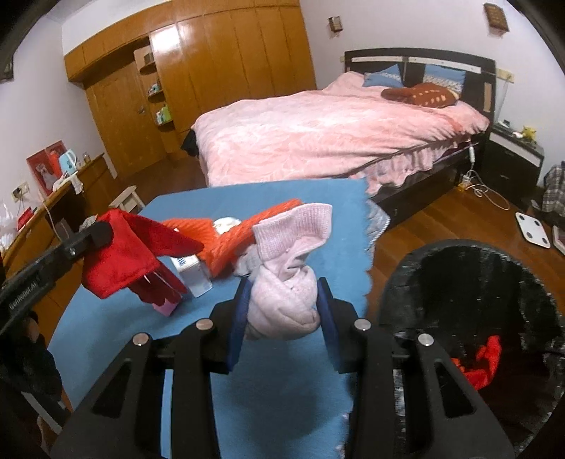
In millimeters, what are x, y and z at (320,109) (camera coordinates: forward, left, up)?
(1024, -196, 658)

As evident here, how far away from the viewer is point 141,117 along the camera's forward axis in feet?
8.079

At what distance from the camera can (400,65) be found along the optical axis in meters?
1.432

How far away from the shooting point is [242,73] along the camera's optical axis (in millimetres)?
2411

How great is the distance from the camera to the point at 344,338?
0.072 meters

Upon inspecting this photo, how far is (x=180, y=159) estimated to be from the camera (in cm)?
280.3

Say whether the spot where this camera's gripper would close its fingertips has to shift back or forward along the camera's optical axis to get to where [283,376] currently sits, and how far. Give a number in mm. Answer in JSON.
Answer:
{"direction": "forward", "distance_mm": 53}

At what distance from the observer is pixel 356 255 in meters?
0.289

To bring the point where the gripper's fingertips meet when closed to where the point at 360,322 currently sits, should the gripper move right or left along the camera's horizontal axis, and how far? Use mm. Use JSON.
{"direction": "right", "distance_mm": 29}

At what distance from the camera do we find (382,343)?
63mm

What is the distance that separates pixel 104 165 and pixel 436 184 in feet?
9.291

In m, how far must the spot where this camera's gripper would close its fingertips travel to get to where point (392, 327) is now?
0.112

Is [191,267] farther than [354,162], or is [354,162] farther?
[354,162]

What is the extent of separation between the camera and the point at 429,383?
0.043m

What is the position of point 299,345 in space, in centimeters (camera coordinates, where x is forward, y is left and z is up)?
(20.7, -1.7, -12.0)

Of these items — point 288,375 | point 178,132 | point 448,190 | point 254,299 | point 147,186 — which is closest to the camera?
point 254,299

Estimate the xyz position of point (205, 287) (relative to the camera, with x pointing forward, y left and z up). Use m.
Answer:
(0.279, 0.108, -0.077)

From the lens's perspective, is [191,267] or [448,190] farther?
[448,190]

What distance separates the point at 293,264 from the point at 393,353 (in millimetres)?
64

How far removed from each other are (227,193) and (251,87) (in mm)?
2902

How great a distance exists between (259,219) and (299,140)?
502 millimetres

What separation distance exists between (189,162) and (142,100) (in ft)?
4.735

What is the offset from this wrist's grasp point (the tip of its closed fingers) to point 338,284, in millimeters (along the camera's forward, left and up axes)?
(129, -67, -29)

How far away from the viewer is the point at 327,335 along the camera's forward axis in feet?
0.272

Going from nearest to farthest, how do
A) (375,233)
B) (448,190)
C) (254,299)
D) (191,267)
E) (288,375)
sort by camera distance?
(254,299)
(288,375)
(191,267)
(375,233)
(448,190)

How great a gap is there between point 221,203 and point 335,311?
1.354 ft

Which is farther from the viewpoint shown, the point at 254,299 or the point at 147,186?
the point at 147,186
